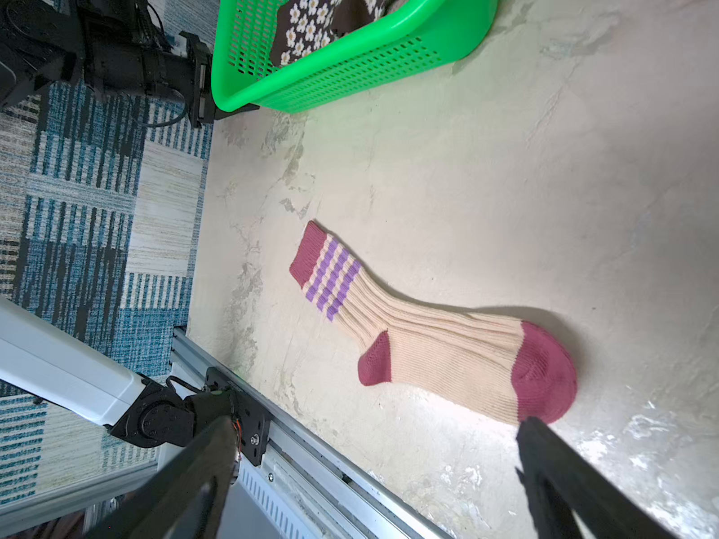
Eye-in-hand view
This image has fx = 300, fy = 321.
| the sock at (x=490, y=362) ahead of fingertips along the tool axis | 116 millimetres |
| lateral move to align with the sock | right by 87 millimetres |
| fingers to the green basket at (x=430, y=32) forward along the gripper's axis | 213 millimetres |
| the green basket L-R distance from jaws | right by 39 millimetres |
| up/down move to align with the green basket (tool frame) | up by 133 millimetres |
